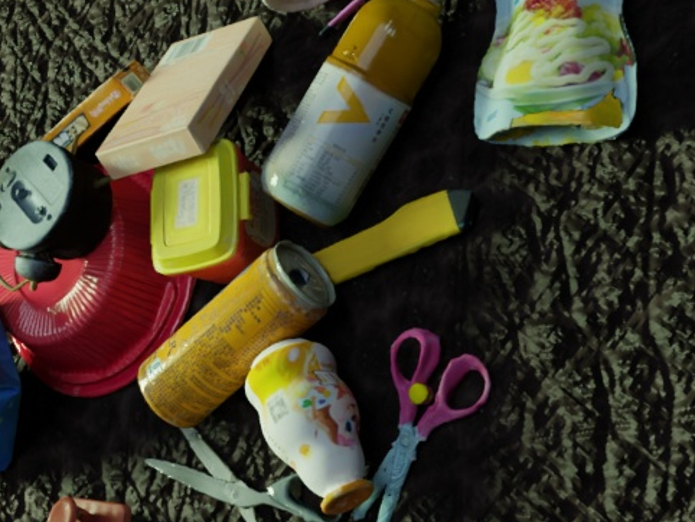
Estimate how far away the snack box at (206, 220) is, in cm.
94.2
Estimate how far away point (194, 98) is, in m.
0.967
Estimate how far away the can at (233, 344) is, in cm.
90.4
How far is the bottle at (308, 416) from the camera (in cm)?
84.9
